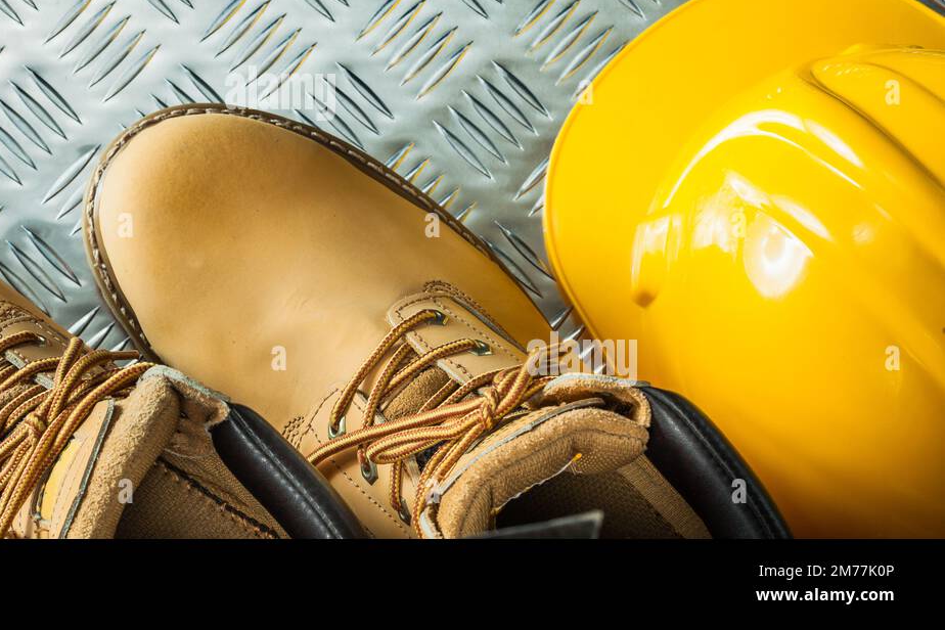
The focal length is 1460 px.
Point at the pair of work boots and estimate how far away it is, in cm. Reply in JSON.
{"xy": [200, 298], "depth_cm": 54.1}
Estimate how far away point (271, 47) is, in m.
0.59
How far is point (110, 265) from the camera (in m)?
0.55
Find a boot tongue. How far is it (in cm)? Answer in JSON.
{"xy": [542, 449], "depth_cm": 39.5}
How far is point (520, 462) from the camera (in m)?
0.40
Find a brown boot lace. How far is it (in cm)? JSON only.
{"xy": [431, 420], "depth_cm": 45.9}
